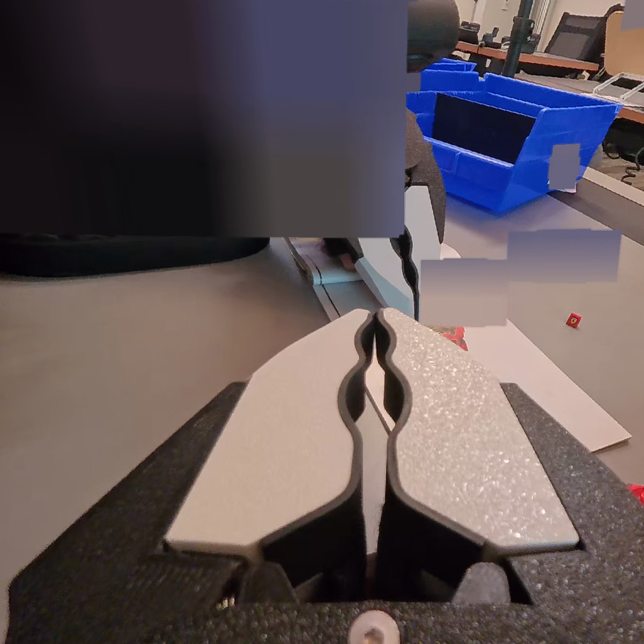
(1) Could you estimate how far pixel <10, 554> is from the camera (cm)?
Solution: 16.3 cm
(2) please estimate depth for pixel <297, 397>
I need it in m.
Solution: 0.092 m
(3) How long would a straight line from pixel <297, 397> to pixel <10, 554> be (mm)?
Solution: 139 mm
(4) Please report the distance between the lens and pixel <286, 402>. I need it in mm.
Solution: 91 mm
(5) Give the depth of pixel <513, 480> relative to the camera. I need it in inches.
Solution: 2.7 in
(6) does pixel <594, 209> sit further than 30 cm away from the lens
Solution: Yes
